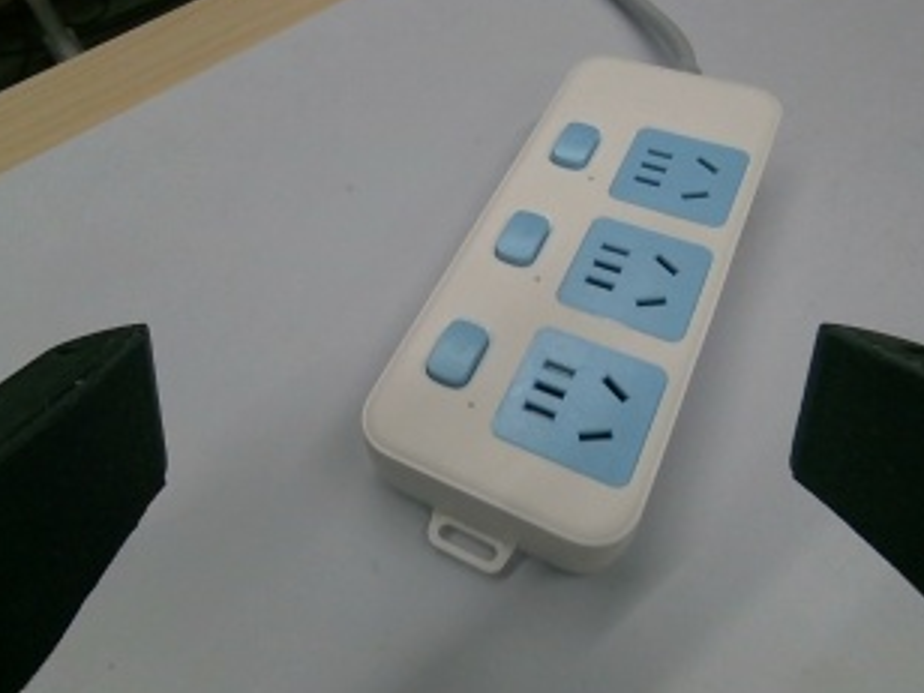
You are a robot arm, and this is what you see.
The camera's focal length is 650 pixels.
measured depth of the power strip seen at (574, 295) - 7.0 inches
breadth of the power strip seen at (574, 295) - 2.8 inches
